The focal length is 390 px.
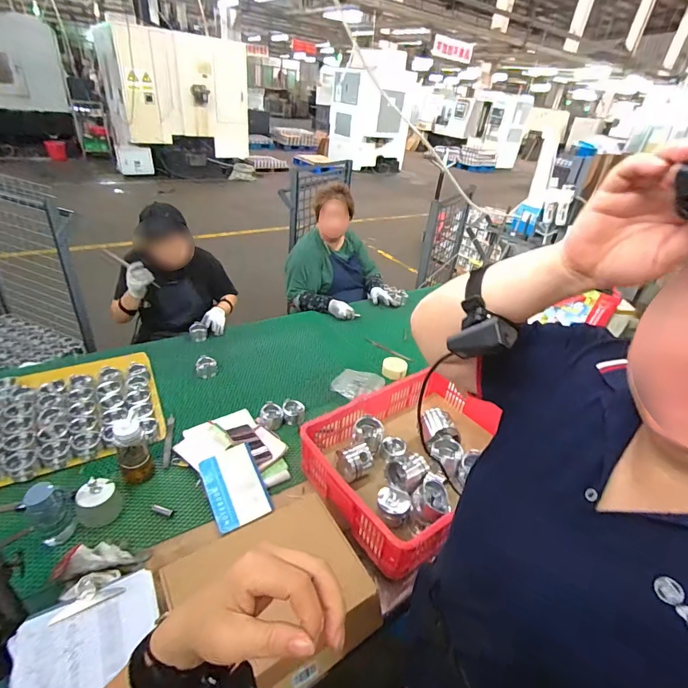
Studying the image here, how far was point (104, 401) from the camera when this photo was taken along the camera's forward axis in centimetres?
121.9

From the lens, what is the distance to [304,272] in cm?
198.0

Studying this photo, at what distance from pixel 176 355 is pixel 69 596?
90.2 cm

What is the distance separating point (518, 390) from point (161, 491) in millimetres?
917

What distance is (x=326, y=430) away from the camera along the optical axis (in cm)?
112.5

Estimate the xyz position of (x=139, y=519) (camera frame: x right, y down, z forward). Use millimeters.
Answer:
(-500, 428, 948)

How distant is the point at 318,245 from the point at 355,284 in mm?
296

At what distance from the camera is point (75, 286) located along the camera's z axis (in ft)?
6.100

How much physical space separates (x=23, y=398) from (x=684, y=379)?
60.19 inches

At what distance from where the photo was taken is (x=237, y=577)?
27.5 cm

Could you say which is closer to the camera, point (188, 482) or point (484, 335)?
point (484, 335)

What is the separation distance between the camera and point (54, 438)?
1.074 metres

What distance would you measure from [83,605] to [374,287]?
5.572 feet

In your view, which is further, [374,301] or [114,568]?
[374,301]

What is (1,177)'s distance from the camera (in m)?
1.903

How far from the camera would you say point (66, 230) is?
1.737 meters

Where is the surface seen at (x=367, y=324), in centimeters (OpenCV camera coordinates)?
(10.9, -8.8, 178.8)

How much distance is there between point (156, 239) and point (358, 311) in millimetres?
918

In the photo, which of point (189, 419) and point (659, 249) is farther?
point (189, 419)

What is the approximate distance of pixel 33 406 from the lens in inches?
45.85

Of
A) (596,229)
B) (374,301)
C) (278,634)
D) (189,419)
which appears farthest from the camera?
(374,301)

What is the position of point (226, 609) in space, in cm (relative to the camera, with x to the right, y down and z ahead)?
(-8.2, 18.4, 27.0)

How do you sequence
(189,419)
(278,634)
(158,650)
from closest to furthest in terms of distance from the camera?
(278,634), (158,650), (189,419)
